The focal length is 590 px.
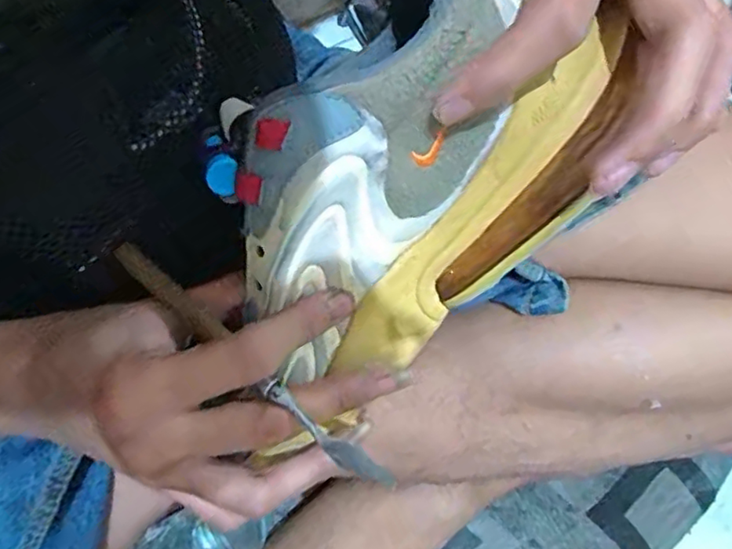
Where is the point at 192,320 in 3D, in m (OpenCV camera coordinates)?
(-0.070, 0.018, 0.236)

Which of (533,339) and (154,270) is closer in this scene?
(154,270)

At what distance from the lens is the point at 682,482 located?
0.362m

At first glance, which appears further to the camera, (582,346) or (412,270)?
(582,346)

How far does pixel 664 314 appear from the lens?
263 millimetres

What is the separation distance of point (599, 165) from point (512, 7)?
0.065 meters

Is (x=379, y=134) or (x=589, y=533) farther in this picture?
(x=589, y=533)

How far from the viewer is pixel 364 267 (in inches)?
9.29

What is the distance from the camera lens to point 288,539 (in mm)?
310

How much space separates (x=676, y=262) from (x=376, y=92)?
0.166 meters

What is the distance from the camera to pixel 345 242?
23.0cm

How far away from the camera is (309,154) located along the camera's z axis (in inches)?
8.19

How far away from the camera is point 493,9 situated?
0.197m

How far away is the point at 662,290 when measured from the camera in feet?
0.889

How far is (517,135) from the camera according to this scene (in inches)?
8.44

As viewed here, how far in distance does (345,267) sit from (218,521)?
123 mm

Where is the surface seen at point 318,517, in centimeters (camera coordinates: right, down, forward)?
(-2.6, 13.1, 31.7)

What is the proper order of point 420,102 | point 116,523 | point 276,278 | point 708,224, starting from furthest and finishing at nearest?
point 116,523 → point 708,224 → point 276,278 → point 420,102

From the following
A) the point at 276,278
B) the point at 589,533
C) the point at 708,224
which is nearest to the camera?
the point at 276,278

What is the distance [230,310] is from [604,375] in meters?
0.170

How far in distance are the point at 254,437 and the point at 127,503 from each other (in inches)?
5.72

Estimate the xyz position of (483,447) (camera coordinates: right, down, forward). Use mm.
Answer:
(60, 88, 299)
